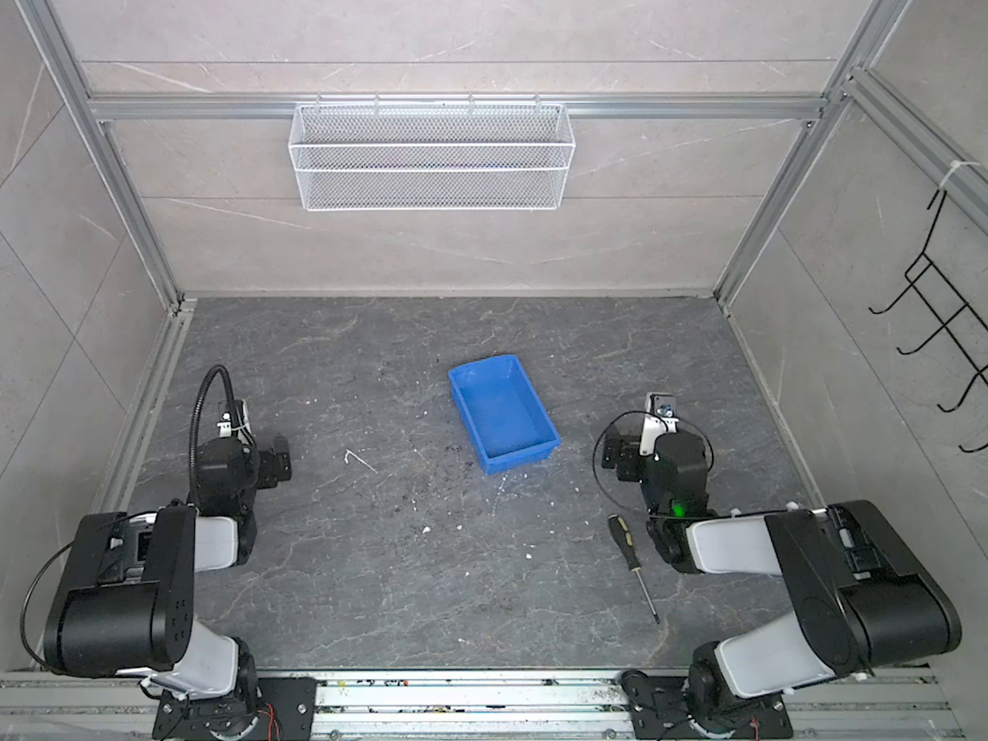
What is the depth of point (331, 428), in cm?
102.5
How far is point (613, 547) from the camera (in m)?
0.892
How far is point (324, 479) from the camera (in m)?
0.966
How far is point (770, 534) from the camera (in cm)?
51.9
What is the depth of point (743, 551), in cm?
59.9
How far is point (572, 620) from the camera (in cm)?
82.5
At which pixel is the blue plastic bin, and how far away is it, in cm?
(505, 417), 100.7 cm
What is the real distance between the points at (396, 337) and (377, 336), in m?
0.040
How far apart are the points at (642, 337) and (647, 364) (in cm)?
7.1
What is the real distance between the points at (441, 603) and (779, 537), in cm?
48.4
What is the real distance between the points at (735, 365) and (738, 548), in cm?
61.5
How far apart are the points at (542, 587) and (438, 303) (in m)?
0.596
